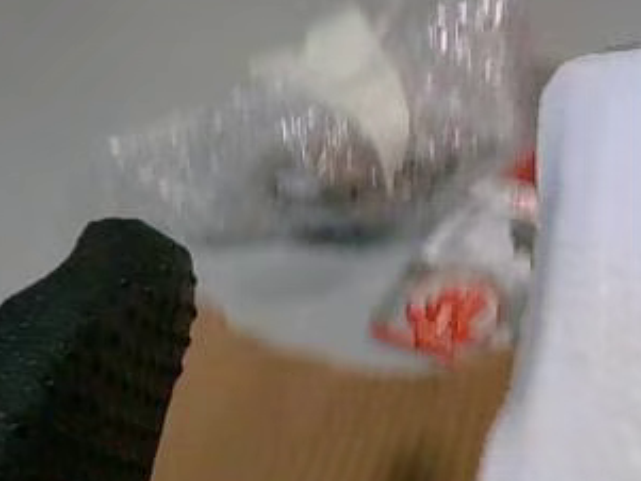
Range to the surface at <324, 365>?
Close to 8.2 in.
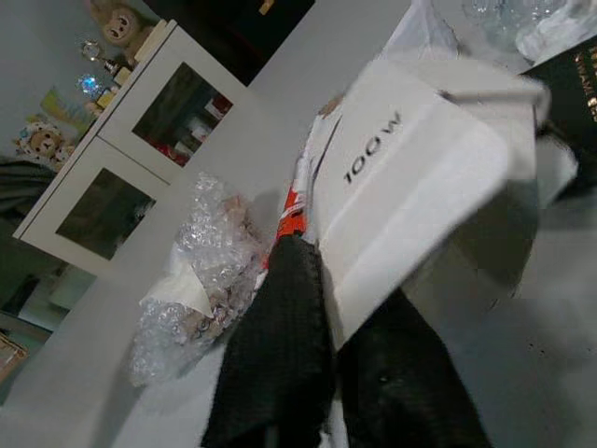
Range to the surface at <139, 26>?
Close to 45.7 in.
